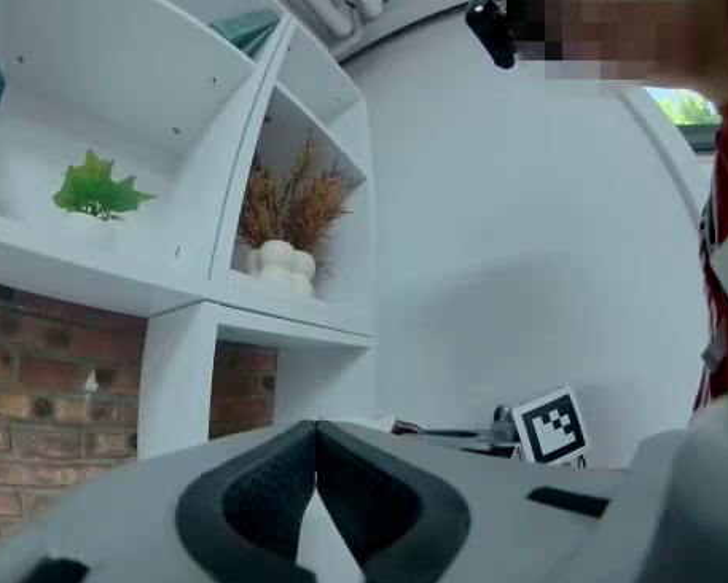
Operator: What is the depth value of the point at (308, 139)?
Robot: 36.6 centimetres
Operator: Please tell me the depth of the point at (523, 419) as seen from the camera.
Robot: 19.9 centimetres
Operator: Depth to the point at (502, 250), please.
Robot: 53.5 centimetres
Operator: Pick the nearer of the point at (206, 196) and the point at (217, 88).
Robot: The point at (206, 196)
